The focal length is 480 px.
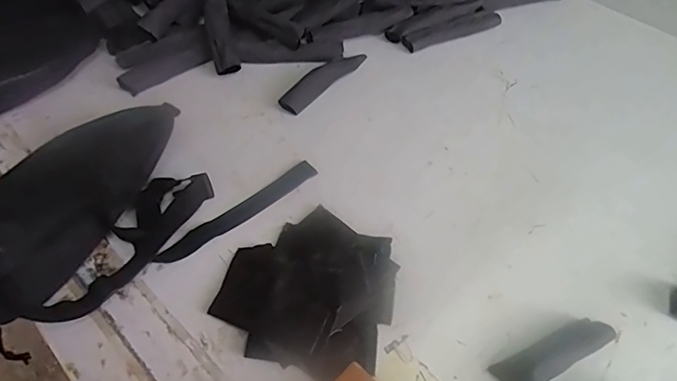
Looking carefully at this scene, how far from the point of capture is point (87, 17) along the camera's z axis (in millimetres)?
684

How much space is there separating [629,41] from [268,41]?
53.5 cm

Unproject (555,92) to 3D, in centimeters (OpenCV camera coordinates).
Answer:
(29.8, -13.5, 65.3)

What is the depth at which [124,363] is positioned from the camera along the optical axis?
42.4cm

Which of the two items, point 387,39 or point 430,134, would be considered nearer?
point 430,134

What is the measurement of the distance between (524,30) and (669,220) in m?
0.34

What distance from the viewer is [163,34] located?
2.240 feet

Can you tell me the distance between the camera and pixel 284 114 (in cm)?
60.8

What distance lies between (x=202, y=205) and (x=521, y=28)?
0.53m

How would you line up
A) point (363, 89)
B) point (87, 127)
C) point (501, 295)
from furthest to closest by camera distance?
point (363, 89) > point (87, 127) > point (501, 295)

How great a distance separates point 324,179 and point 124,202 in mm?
213

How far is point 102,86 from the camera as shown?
0.64m

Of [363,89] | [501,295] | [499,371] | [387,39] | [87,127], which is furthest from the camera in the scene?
[387,39]

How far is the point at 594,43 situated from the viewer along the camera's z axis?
0.71 m

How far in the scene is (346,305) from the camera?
44.5cm

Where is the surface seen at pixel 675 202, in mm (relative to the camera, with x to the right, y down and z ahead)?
(385, 14, 543)

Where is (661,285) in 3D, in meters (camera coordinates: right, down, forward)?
(0.318, 0.093, 0.469)

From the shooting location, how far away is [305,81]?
2.044 feet

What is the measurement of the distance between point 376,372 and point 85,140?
0.39 meters

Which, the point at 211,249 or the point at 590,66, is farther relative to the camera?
the point at 590,66

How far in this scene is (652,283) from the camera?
469 mm

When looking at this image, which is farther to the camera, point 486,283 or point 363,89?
point 363,89

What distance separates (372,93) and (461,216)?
0.21m
